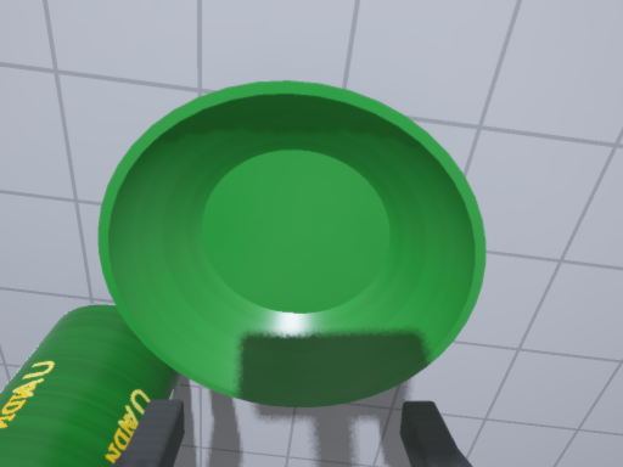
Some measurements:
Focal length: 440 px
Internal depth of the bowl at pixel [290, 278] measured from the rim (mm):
22
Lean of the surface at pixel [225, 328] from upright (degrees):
46
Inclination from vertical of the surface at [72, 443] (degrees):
0
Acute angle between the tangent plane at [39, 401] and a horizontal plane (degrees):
90
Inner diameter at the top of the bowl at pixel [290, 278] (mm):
105
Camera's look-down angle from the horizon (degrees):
61
